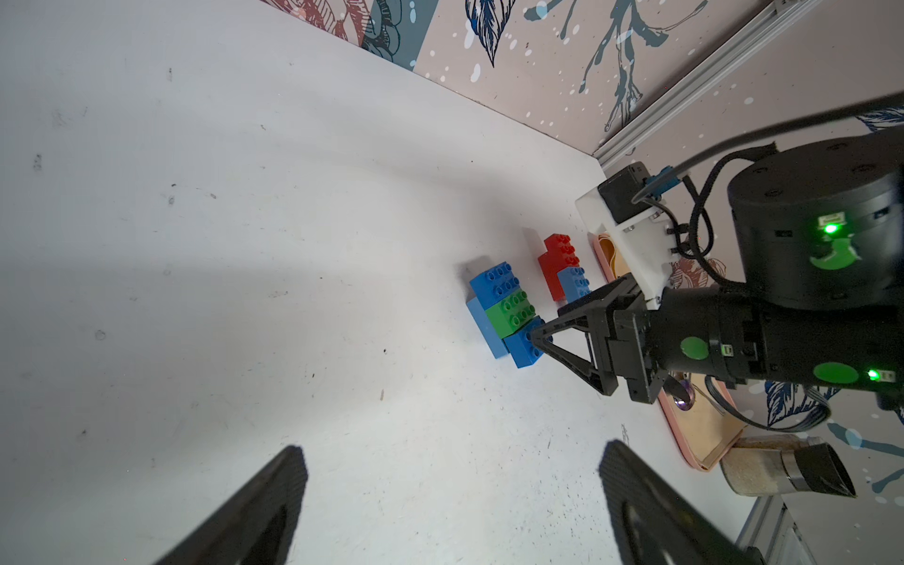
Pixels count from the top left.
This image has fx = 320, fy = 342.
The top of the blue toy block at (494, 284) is 41 mm above the table.
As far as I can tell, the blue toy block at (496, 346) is 328 mm from the camera.
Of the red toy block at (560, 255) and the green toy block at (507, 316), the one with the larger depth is the red toy block.
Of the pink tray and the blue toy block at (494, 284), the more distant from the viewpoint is the pink tray.
